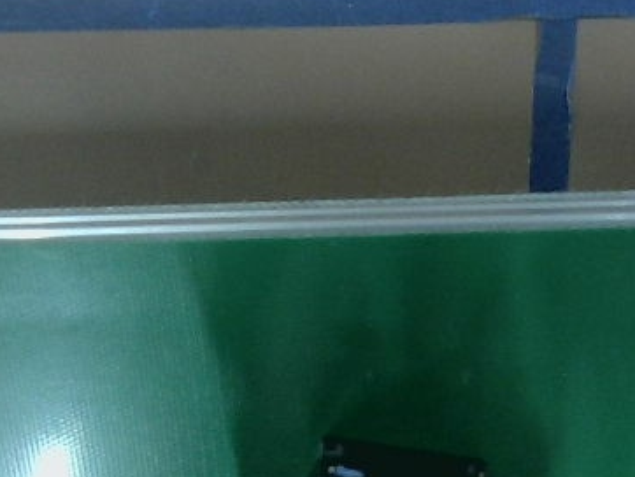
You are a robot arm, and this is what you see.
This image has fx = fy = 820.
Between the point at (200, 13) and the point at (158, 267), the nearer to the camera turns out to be the point at (158, 267).
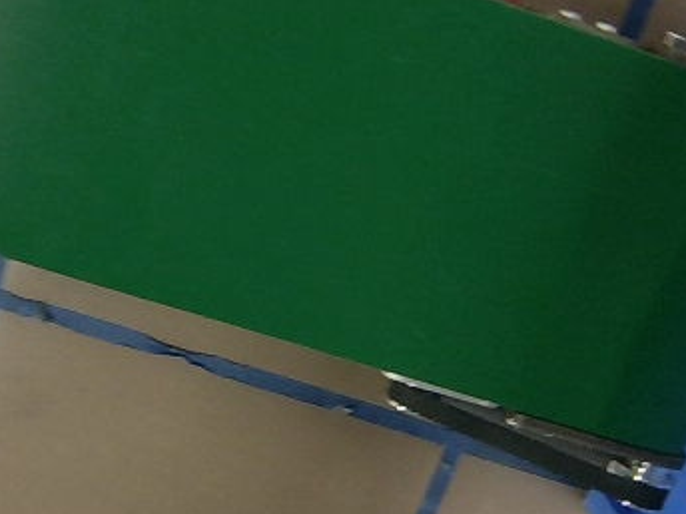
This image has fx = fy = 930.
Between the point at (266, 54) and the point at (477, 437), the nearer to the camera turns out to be the point at (266, 54).
